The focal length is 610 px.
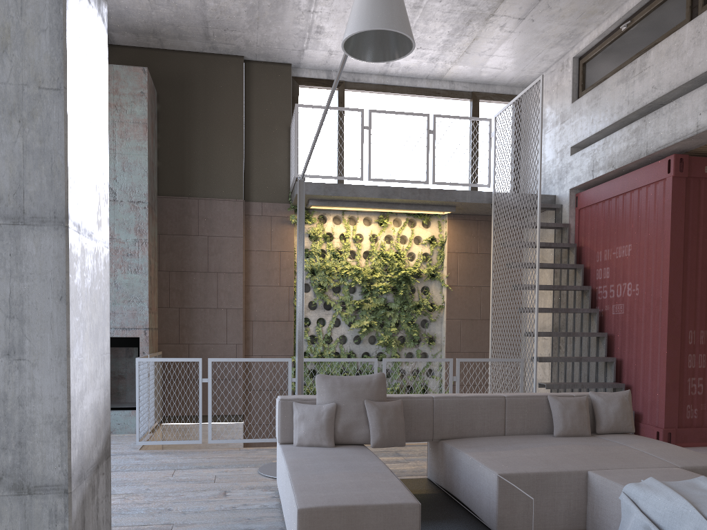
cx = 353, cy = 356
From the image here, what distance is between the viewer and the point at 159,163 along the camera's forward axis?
8281 millimetres

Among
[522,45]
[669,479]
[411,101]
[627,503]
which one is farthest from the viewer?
[411,101]

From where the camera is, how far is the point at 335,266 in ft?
29.5

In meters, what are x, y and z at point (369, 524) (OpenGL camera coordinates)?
(0.08, -0.88, -3.15)

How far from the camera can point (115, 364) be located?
7663mm

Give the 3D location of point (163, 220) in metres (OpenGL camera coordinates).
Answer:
(-2.60, 1.86, -8.31)

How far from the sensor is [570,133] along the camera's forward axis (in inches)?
320

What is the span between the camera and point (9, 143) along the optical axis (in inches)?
62.9

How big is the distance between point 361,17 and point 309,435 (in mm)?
2773

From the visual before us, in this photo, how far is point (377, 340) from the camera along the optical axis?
9.19 metres

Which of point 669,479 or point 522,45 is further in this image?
point 522,45

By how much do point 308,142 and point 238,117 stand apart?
1065mm

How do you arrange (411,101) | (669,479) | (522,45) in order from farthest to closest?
(411,101) > (522,45) > (669,479)

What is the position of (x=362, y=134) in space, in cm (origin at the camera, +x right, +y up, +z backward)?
(12, 293, -799)

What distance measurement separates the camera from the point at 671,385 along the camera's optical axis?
644cm

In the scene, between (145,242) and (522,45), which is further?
(522,45)

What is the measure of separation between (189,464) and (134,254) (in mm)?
3013

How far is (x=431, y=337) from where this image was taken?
30.9 ft

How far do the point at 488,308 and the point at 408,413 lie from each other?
4.85 m

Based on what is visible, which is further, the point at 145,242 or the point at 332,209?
the point at 332,209

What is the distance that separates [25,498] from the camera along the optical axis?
1.64 meters

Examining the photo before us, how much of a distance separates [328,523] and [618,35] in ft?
23.1

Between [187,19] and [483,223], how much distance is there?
4.87 metres
